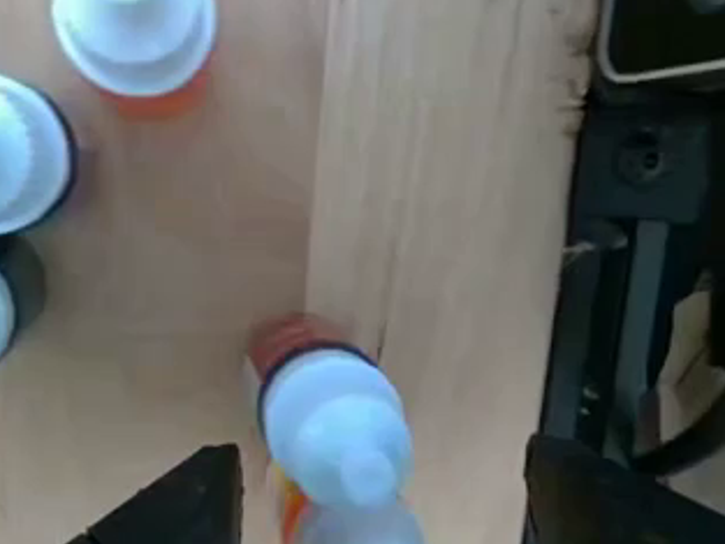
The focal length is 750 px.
The distance from the camera to the spot at pixel (260, 197) is 12 centimetres.
The distance from the camera to the spot at pixel (339, 75) is 12 centimetres.
The distance from the camera to the spot at pixel (568, 489) is 9 centimetres.
The distance from the camera to the spot at pixel (485, 357) is 13 centimetres.
The distance from the camera to the spot at pixel (56, 230) is 11 centimetres.
The distance from the camera to the spot at pixel (506, 49) is 13 centimetres.
The photo places the spot at pixel (149, 343) at a depth of 12 centimetres.
